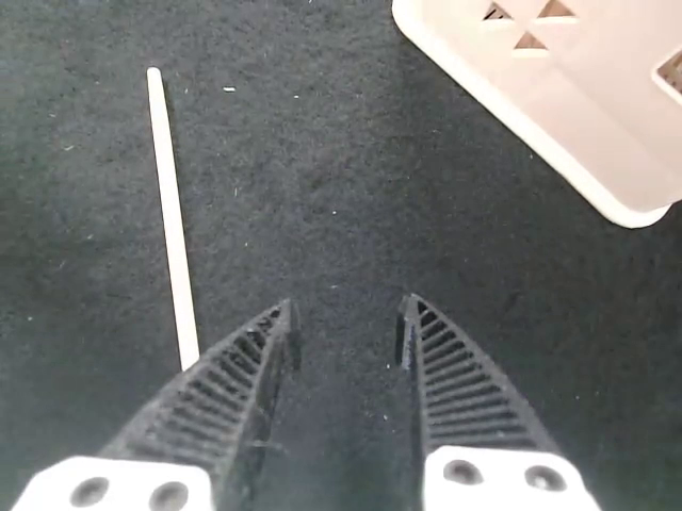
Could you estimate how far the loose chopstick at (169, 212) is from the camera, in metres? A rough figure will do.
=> Roughly 0.17 m from the viewpoint.
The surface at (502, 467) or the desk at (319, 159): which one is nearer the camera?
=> Looks like the surface at (502, 467).
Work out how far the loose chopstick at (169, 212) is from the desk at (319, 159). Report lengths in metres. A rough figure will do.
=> They're about 0.06 m apart.
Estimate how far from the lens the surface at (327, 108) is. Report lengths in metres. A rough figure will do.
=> Roughly 0.19 m from the viewpoint.
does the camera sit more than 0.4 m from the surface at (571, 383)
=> No.
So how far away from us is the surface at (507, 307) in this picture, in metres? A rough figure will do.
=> About 0.18 m from the camera.
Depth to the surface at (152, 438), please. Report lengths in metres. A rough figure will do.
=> 0.08 m or so.
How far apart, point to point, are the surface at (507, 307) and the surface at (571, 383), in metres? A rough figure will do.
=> About 0.03 m apart.
